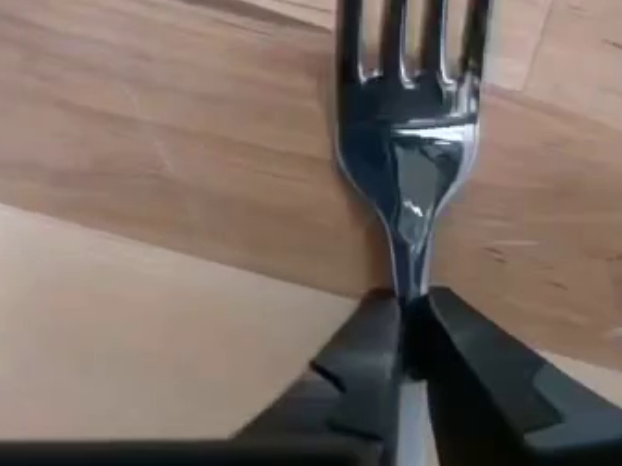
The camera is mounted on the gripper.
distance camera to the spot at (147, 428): 0.105m
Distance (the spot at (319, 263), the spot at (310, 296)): 0.006m
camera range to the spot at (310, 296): 0.103m
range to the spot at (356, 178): 0.095m
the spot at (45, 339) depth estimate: 0.102m
